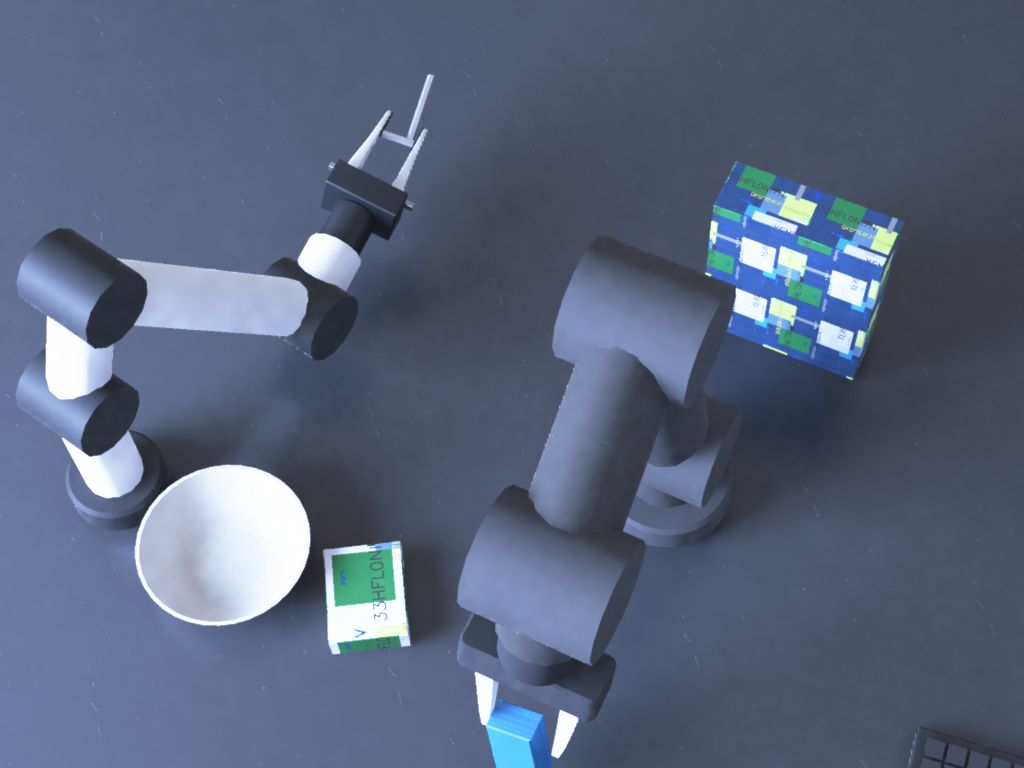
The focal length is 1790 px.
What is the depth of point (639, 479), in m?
1.27
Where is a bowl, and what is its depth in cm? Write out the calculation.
Location: (222, 545)
Endpoints: (161, 606), (283, 484)
Size in the image = √((283 − 161)² + (606 − 484)²) = 173 px
Real size ≈ 15.7 cm
Depth = focal length × real size ÷ size in the image = 1790 × 15.7 ÷ 173 = 162.4 cm
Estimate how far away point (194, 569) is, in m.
1.67
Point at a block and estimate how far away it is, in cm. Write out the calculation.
Location: (518, 737)
Endpoints: (490, 740), (545, 729)
Size in the image = √((545 − 490)² + (740 − 729)²) = 56 px
Real size ≈ 4.8 cm
Depth = focal length × real size ÷ size in the image = 1790 × 4.8 ÷ 56 = 153.4 cm
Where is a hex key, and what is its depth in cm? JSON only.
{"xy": [417, 116], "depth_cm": 181.8}
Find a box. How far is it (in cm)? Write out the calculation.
Location: (366, 597)
Endpoints: (361, 545), (370, 649)
Size in the image = √((370 − 361)² + (649 − 545)²) = 104 px
Real size ≈ 9.8 cm
Depth = focal length × real size ÷ size in the image = 1790 × 9.8 ÷ 104 = 168.7 cm
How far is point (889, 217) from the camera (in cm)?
160.2
